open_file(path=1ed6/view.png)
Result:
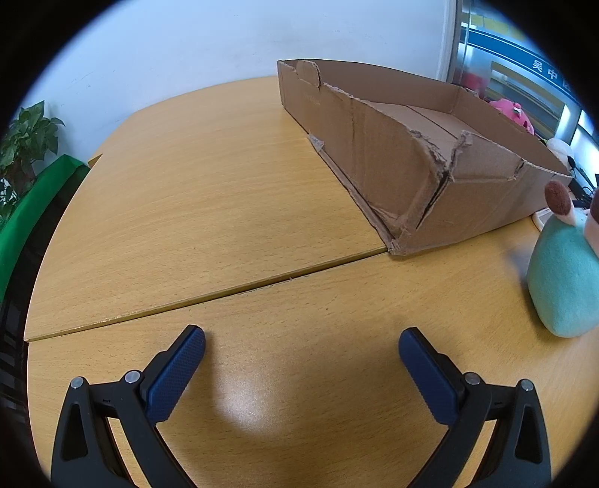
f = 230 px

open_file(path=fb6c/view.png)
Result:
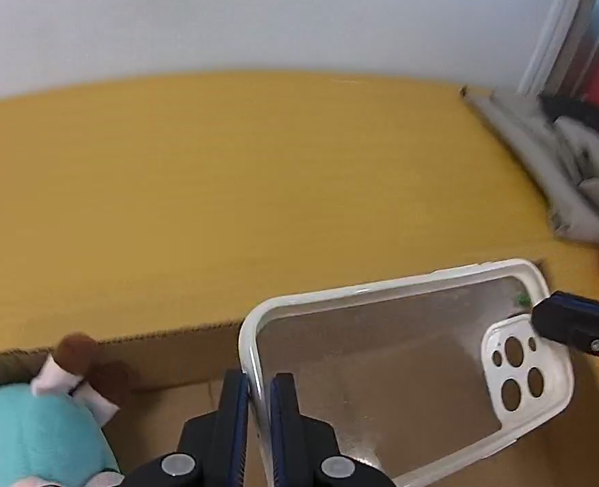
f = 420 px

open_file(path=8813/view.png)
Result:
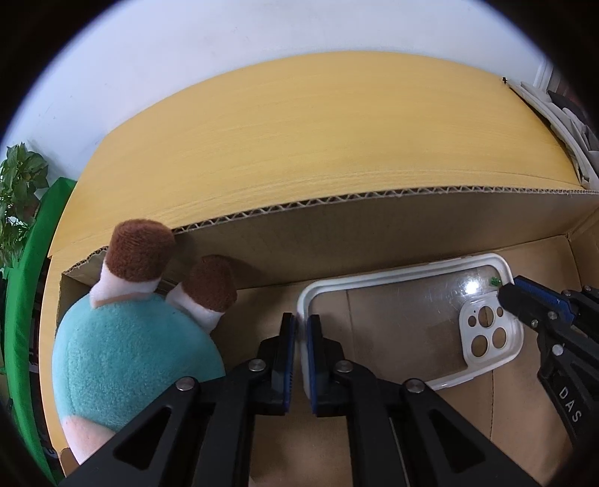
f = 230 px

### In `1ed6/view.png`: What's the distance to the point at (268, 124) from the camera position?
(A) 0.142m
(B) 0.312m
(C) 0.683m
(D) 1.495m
B

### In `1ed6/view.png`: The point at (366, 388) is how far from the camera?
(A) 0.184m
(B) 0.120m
B

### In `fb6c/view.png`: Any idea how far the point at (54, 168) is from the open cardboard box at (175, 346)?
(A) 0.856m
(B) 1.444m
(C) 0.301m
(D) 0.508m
C

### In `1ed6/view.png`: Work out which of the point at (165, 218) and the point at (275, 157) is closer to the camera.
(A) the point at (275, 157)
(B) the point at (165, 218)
B

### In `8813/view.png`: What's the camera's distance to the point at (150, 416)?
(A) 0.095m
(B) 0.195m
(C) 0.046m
C

